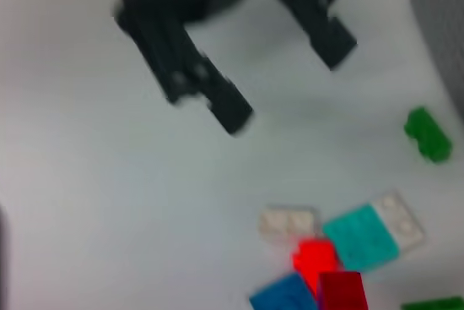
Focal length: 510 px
1. how wide would u say the green block at column 421, row 127 is
1.5 centimetres
2. How much does the green block at column 421, row 127 measure along its longest side?
3.2 centimetres
